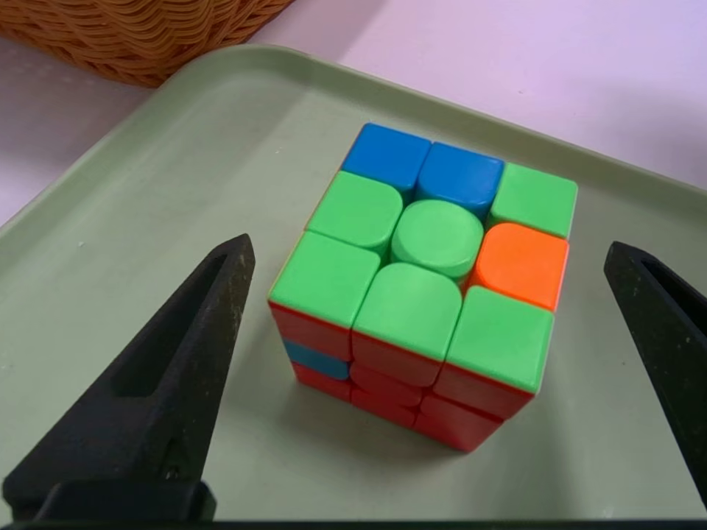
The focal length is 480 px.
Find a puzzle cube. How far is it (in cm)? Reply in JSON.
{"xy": [431, 265], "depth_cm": 9.9}
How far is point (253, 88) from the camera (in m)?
0.21
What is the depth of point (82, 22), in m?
0.17
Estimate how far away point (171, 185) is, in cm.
18.0
